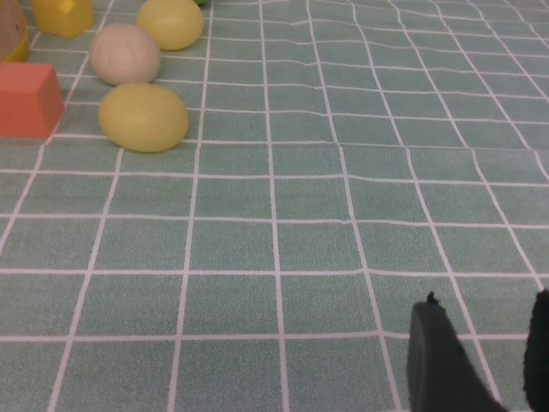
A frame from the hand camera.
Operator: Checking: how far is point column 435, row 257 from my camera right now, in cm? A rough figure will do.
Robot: 29 cm
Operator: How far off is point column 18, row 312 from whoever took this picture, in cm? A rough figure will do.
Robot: 25 cm
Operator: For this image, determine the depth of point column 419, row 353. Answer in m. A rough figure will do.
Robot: 0.09 m
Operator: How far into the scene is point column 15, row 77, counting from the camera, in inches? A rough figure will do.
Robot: 13 in
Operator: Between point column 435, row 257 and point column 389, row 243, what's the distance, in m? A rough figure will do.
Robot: 0.03 m
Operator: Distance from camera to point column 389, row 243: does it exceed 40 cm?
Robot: no
